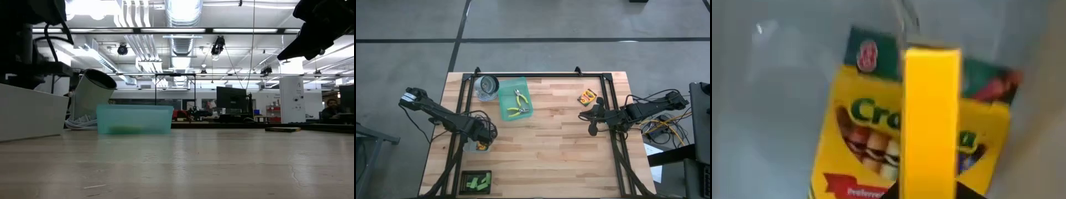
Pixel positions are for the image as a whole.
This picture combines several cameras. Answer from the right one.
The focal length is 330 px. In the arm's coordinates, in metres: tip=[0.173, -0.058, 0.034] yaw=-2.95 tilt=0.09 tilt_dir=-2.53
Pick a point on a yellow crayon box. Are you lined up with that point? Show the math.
Yellow crayon box: at (932, 170)
Going straight down, the gripper lands at: (928, 193)
Error right in the image ≈ -0.006 m
Error up in the image ≈ 0.025 m
Image right, in the arm's axes = (cos(yaw), sin(yaw)) = (cos(-2.95), sin(-2.95)) = (-0.982, -0.190)
Image up, in the arm's axes = (-sin(yaw), cos(yaw)) = (0.190, -0.982)
Move = error right × image right + error up × image up = -0.006 × (-0.982, -0.190) + 0.025 × (0.190, -0.982) = (0.011, -0.023) m
Goal = tip + move = (0.173, -0.058) + (0.011, -0.023) = (0.184, -0.081) m
Distance to move = √(0.011² + (-0.023)²) = 0.025 m
Lined up (within 0.02 m)? 0.025 ≥ 0.02, so no
